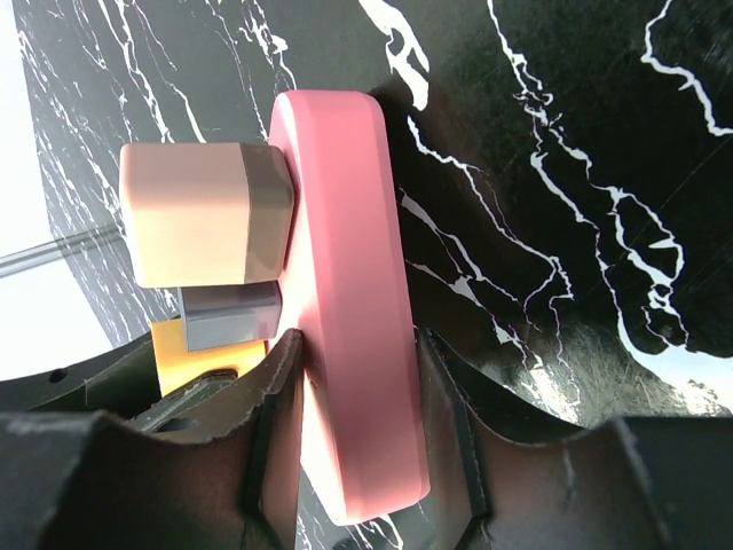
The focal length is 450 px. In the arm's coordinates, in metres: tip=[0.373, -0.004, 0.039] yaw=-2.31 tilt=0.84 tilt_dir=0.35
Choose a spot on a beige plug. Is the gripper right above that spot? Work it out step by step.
Beige plug: at (194, 212)
Going straight down, the gripper lands at: (428, 299)
Gap right in the image ≈ -0.026 m
Gap up in the image ≈ 0.048 m
Image right, in the arm's axes = (cos(yaw), sin(yaw)) = (cos(-2.31), sin(-2.31)) = (-0.674, -0.739)
Image up, in the arm's axes = (-sin(yaw), cos(yaw)) = (0.739, -0.674)
Move = gap right × image right + gap up × image up = -0.026 × (-0.674, -0.739) + 0.048 × (0.739, -0.674) = (0.053, -0.013) m
Target = tip + move = (0.373, -0.004) + (0.053, -0.013) = (0.426, -0.017) m
Distance to move = √(0.053² + (-0.013)²) = 0.055 m
Lined up (within 0.02 m)? 0.055 ≥ 0.02, so no
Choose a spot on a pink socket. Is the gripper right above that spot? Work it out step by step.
Pink socket: at (351, 287)
Going straight down, the gripper lands at: (428, 299)
Gap right in the image ≈ 0.005 m (as if seen from straight overhead; perspective puts the point's pixel left of the landing spot)
Gap up in the image ≈ 0.027 m
Image right, in the arm's axes = (cos(yaw), sin(yaw)) = (cos(-2.31), sin(-2.31)) = (-0.674, -0.739)
Image up, in the arm's axes = (-sin(yaw), cos(yaw)) = (0.739, -0.674)
Move = gap right × image right + gap up × image up = 0.005 × (-0.674, -0.739) + 0.027 × (0.739, -0.674) = (0.017, -0.022) m
Target = tip + move = (0.373, -0.004) + (0.017, -0.022) = (0.390, -0.026) m
Distance to move = √(0.017² + (-0.022)²) = 0.028 m
Lined up (within 0.02 m)? 0.028 ≥ 0.02, so no
